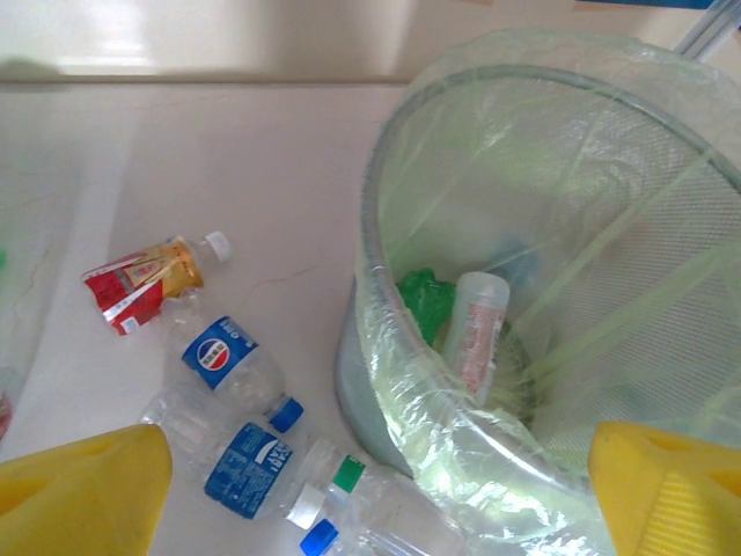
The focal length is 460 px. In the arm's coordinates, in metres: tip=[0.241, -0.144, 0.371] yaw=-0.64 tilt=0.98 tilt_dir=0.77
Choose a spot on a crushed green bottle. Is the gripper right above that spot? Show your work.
Crushed green bottle: pixel (428, 295)
Going straight down, the gripper lands at: (289, 509)
Offset right in the picture ≈ 0.123 m
Offset up in the picture ≈ 0.194 m
Picture right, in the arm's axes = (cos(yaw), sin(yaw)) = (cos(-0.64), sin(-0.64)) = (0.802, -0.597)
Picture up, in the arm's axes = (-sin(yaw), cos(yaw)) = (0.597, 0.802)
Move = offset right * picture right + offset up * picture up = 0.123 * (0.802, -0.597) + 0.194 * (0.597, 0.802) = (0.214, 0.082) m
Goal = tip + move = (0.241, -0.144) + (0.214, 0.082) = (0.455, -0.062) m
Distance to move = sqrt(0.214^2 + 0.082^2) = 0.229 m
Lined up (within 0.02 m)? 0.229 >= 0.02, so no
